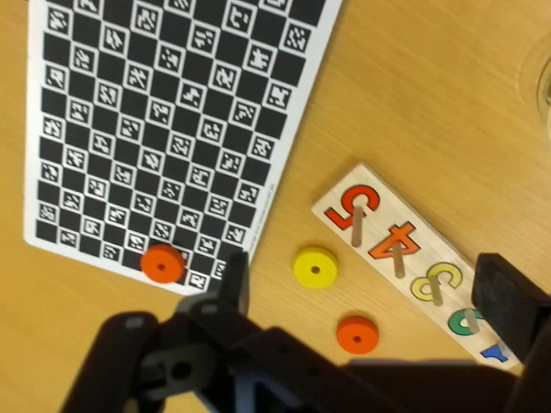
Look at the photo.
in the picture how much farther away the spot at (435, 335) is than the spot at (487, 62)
9.8 cm
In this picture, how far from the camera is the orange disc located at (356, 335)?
36.5 cm
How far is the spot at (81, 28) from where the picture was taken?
29.3 cm
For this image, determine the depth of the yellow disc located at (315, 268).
35.2 cm
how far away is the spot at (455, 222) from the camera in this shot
31.3 cm
